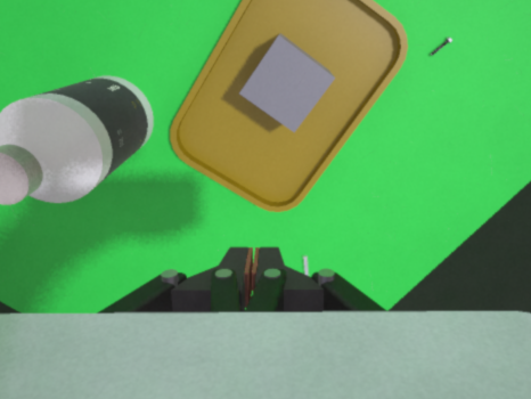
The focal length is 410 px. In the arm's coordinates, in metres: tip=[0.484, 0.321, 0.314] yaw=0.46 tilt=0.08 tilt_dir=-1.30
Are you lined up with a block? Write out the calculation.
Block: pixel (287, 83)
Where the gripper would land: (275, 116)
Gap right in the picture ~ 0.011 m
Gap up in the picture ~ 0.035 m
Picture right, in the arm's axes = (cos(yaw), sin(yaw)) = (cos(0.46), sin(0.46)) = (0.896, 0.444)
Picture up, in the arm's axes = (-sin(yaw), cos(yaw)) = (-0.444, 0.896)
Move = gap right * picture right + gap up * picture up = 0.011 * (0.896, 0.444) + 0.035 * (-0.444, 0.896) = (-0.006, 0.036) m
Goal = tip + move = (0.484, 0.321) + (-0.006, 0.036) = (0.478, 0.357) m
Distance to move = sqrt((-0.006)**2 + 0.036**2) = 0.036 m
Lined up (within 0.02 m)? 0.036 >= 0.02, so no
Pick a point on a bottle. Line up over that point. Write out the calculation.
Bottle: pixel (63, 141)
Where the gripper would land: (275, 116)
Gap right in the picture ~ -0.120 m
Gap up in the picture ~ 0.010 m (measured in the arm's xy plane; from this camera angle, the point appears below the landing spot)
Picture right, in the arm's axes = (cos(yaw), sin(yaw)) = (cos(0.46), sin(0.46)) = (0.896, 0.444)
Picture up, in the arm's axes = (-sin(yaw), cos(yaw)) = (-0.444, 0.896)
Move = gap right * picture right + gap up * picture up = -0.120 * (0.896, 0.444) + 0.010 * (-0.444, 0.896) = (-0.112, -0.044) m
Goal = tip + move = (0.484, 0.321) + (-0.112, -0.044) = (0.372, 0.277) m
Distance to move = sqrt((-0.112)**2 + (-0.044)**2) = 0.120 m
Lined up to begin with (within 0.02 m)? 0.120 >= 0.02, so no
